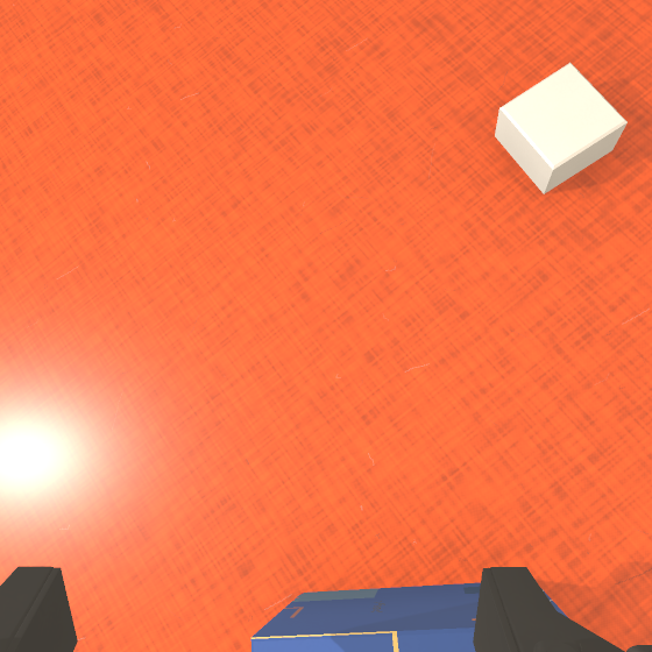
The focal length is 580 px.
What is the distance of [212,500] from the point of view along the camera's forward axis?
0.694 ft

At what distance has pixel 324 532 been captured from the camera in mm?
202

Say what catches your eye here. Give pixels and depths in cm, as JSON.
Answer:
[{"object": "block", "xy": [558, 127], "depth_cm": 20.1}]

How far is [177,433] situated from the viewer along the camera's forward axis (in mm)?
220

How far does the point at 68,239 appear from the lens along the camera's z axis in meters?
0.251

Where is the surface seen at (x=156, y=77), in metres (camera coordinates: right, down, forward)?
(-0.078, -0.114, 0.264)

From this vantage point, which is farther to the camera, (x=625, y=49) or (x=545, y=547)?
(x=625, y=49)

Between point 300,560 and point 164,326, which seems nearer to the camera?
point 300,560

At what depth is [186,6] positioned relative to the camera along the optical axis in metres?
0.271

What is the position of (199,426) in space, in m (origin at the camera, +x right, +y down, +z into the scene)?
(-0.048, 0.038, 0.219)

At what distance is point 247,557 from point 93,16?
0.259 m

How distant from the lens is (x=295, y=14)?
25.9cm

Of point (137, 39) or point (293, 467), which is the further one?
point (137, 39)

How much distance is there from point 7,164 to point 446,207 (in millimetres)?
202

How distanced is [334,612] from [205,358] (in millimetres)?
106

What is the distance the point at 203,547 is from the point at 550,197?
0.182m

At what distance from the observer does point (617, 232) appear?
208 millimetres

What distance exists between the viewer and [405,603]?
0.546 feet
